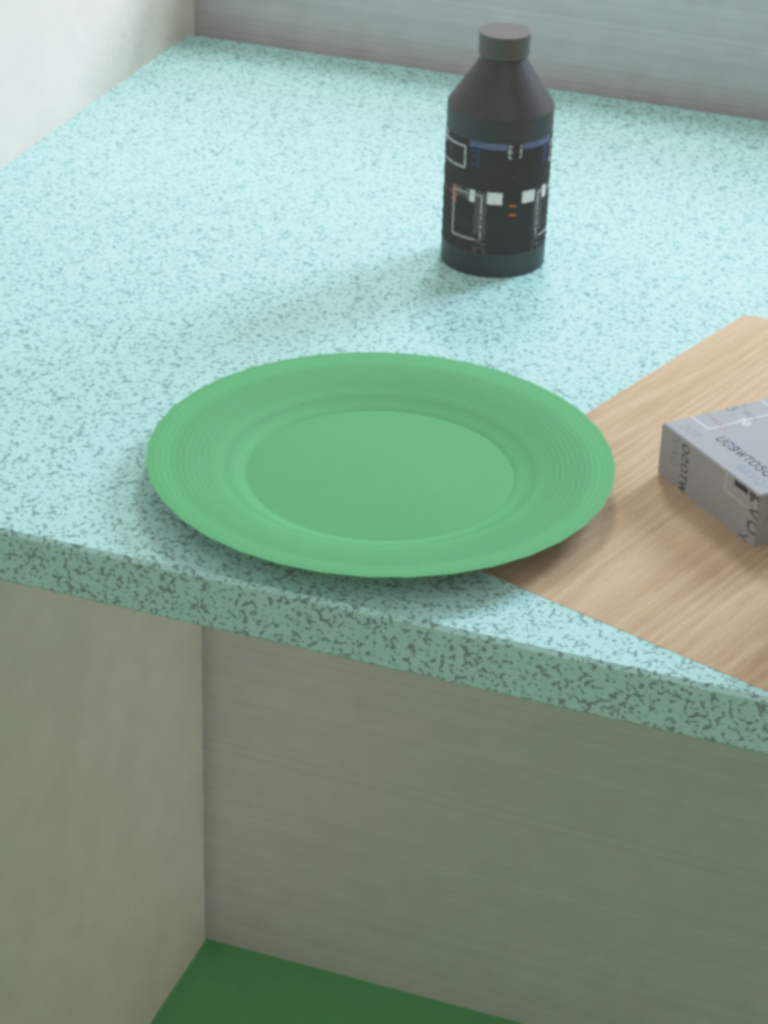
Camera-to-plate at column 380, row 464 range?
46.5in
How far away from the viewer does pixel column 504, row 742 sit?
78.2in
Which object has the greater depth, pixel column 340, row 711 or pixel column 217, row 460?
pixel column 340, row 711
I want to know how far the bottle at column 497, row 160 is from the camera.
53.4in
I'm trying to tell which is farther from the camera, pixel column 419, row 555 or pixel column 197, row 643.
pixel column 197, row 643
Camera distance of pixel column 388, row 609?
42.2in
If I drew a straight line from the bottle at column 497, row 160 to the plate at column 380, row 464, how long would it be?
10.2in
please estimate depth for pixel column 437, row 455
46.9in
